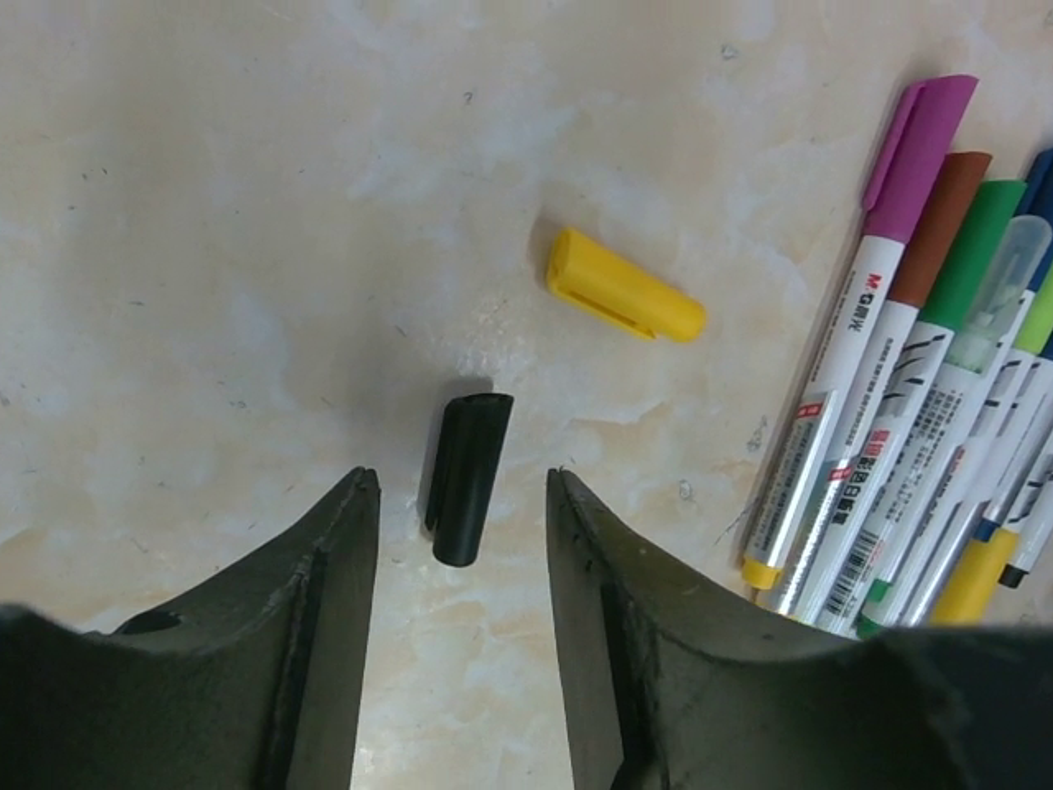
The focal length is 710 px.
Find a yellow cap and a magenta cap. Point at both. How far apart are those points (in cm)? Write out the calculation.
Yellow cap: at (596, 280), depth ≈ 15.6 cm
Magenta cap: at (935, 99), depth ≈ 17.1 cm
Difference across the image ≈ 9.8 cm
Depth difference = 17.1 - 15.6 = 1.5 cm
Straight-line distance = √(difference across the image² + depth difference²) = √(9.8² + 1.5²) = 9.9 cm
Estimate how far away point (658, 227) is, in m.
0.169
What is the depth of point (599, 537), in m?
0.103
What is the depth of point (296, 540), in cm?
10.3
